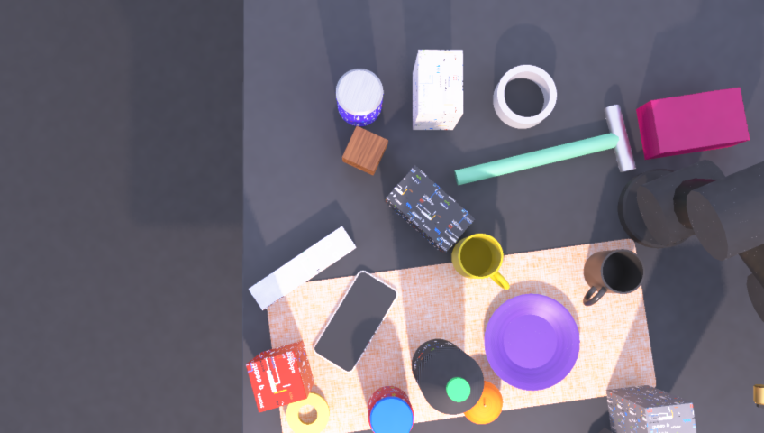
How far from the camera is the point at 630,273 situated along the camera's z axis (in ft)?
4.688

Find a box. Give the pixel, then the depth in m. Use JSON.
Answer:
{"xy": [437, 89], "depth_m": 1.329}

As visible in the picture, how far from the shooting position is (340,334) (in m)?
1.444

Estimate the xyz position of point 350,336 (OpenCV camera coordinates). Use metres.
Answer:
(-0.051, 0.197, 1.444)

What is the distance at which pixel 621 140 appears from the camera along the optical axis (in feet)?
4.790

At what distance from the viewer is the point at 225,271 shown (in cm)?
220.9

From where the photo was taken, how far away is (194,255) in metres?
2.209

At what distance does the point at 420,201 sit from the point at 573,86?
34.3 centimetres

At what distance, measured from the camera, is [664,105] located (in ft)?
4.634

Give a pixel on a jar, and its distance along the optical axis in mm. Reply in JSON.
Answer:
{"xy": [390, 410], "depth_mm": 1324}

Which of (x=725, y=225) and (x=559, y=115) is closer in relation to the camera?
(x=725, y=225)

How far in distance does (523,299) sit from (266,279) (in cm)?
42.2

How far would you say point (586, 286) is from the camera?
1466 millimetres

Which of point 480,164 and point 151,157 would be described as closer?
point 480,164

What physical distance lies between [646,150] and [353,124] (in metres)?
0.490

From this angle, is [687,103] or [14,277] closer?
[687,103]

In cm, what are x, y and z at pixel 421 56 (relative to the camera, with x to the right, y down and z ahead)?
(5.9, -24.2, 133.2)

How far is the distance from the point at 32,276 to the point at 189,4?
2.595ft

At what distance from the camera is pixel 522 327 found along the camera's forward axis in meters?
1.455
